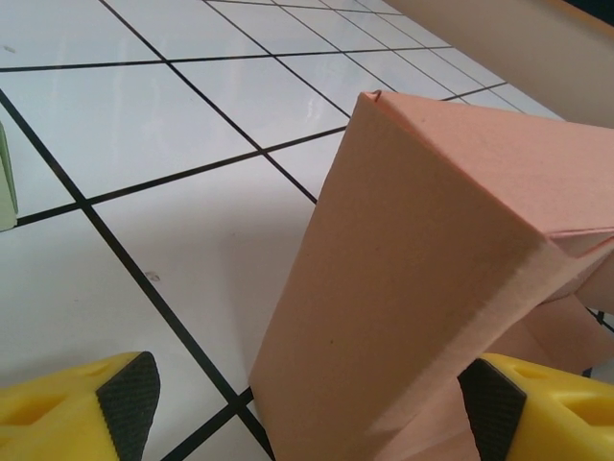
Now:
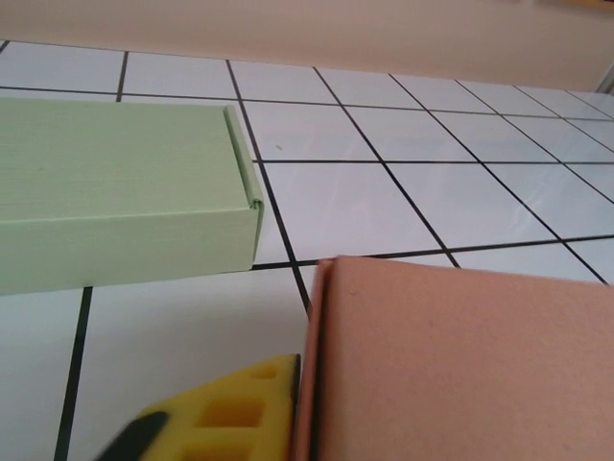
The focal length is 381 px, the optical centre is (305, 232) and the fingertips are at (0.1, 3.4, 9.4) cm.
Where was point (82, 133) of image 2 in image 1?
out of view
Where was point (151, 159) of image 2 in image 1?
out of view
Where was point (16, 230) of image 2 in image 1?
out of view
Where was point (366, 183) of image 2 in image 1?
[155, 89]
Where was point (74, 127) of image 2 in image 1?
out of view
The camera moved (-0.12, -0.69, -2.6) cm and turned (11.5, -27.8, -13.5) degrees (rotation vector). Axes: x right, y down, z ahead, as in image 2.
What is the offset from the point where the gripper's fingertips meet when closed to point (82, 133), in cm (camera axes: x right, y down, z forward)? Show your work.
Match in image 1: out of view, so can't triangulate
Depth ~ 19.2 cm
Right of the camera = (x - centre x) * depth / focal length = (82 - 305) * 19.2 / 381 = -11.2 cm
Down from the camera = (y - centre y) * depth / focal length = (133 - 232) * 19.2 / 381 = -5.0 cm
Offset = (right, down, depth) - fingertips = (-11.2, -5.0, 19.2) - (0.1, 3.4, 9.4) = (-11.3, -8.4, 9.8) cm
Would closing now pinch that exact spot? no
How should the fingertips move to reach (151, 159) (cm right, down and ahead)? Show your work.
Match in image 1: out of view, so can't triangulate
Depth ~ 18.6 cm
Right of the camera = (x - centre x) * depth / focal length = (151 - 305) * 18.6 / 381 = -7.5 cm
Down from the camera = (y - centre y) * depth / focal length = (159 - 232) * 18.6 / 381 = -3.6 cm
Offset = (right, down, depth) - fingertips = (-7.5, -3.6, 18.6) - (0.1, 3.4, 9.4) = (-7.6, -7.0, 9.2) cm
Would closing now pinch that exact spot? no
